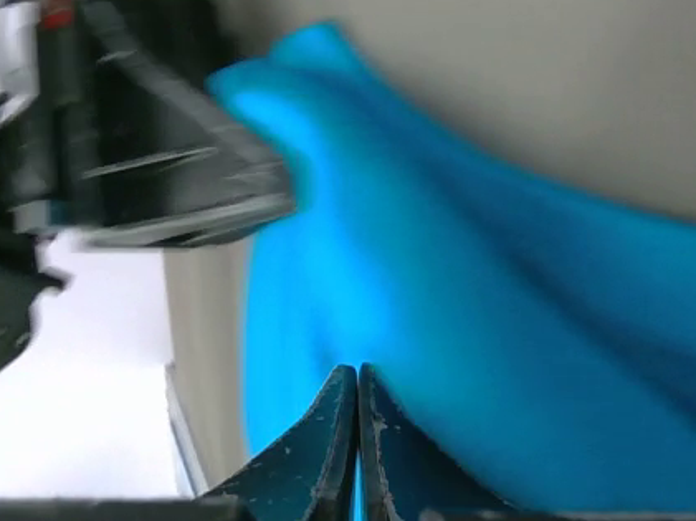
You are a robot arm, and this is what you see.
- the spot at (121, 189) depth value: 9.0 inches
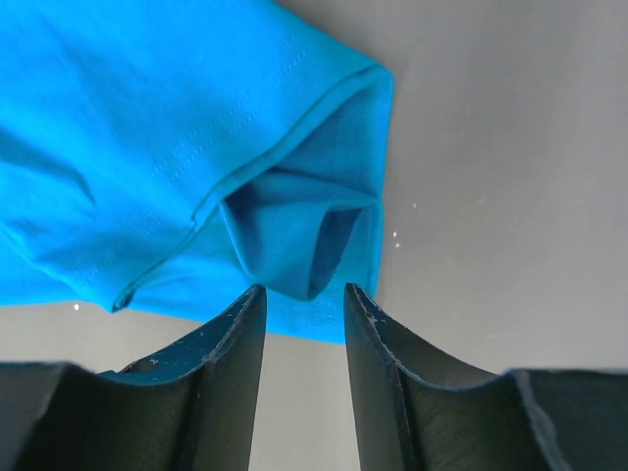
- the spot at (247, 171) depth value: 5.7 inches
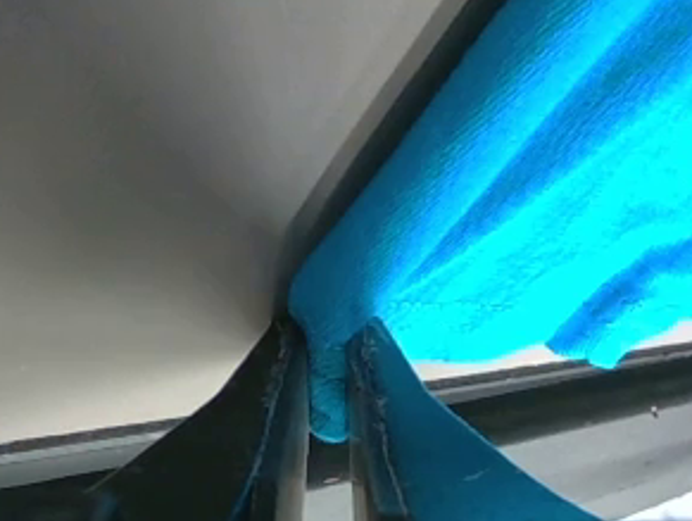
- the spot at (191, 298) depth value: 5.1 inches
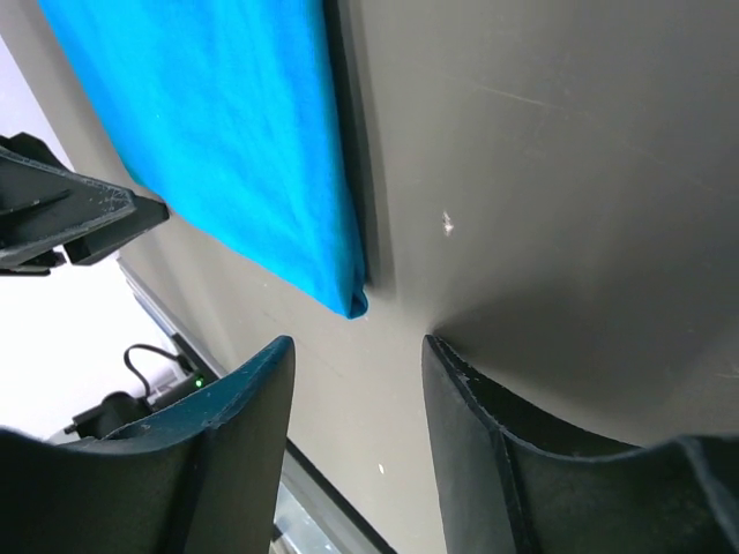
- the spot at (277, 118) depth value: 4.9 inches
